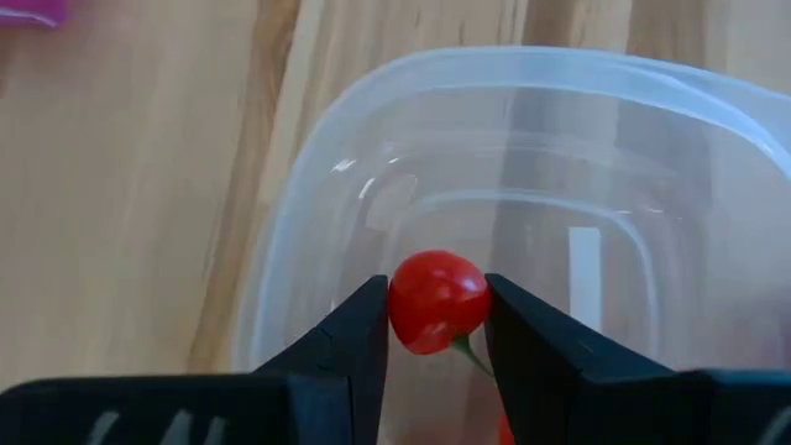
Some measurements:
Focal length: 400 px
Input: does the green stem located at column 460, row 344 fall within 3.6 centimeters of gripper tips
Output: yep
